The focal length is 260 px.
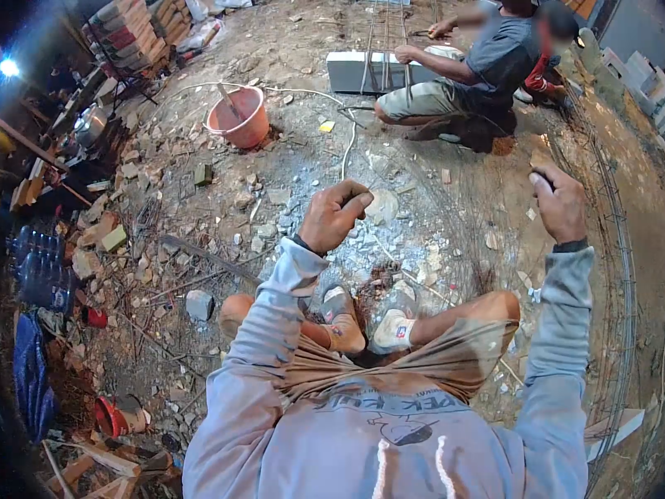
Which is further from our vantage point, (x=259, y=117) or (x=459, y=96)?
(x=259, y=117)

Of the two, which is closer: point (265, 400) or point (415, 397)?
point (265, 400)

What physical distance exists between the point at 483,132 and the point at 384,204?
710 mm

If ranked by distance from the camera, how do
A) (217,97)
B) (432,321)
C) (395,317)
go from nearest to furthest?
(432,321) → (395,317) → (217,97)

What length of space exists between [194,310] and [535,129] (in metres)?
1.95

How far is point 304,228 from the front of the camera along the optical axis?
0.34 meters

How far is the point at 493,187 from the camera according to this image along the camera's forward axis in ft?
3.15

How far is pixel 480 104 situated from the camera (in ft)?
2.70

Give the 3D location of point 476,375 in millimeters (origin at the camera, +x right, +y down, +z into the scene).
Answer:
(306, 278, 442)

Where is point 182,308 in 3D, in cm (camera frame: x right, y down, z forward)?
(-60.0, 23.4, 87.6)

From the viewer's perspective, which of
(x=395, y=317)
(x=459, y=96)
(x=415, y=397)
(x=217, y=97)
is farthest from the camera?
(x=217, y=97)

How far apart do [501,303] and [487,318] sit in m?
0.04

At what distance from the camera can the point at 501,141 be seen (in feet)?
3.38

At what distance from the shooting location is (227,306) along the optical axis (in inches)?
19.63

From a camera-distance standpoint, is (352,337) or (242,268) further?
(242,268)

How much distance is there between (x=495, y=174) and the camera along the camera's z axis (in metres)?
0.98

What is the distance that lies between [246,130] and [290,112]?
0.973 ft

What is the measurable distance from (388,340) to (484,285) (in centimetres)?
43.7

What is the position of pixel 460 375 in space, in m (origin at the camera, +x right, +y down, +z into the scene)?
(0.267, 0.272, 0.450)

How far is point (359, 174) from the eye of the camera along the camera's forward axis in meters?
1.00

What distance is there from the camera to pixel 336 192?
0.34 meters

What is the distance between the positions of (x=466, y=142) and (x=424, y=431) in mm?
1223

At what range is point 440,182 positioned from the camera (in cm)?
98.2
